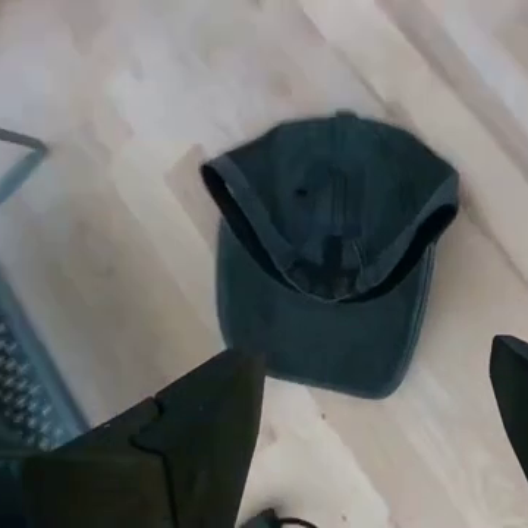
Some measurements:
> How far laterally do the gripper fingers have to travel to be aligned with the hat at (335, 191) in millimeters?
Left: 8 millimetres.
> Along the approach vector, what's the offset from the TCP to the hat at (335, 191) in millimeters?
268 millimetres.
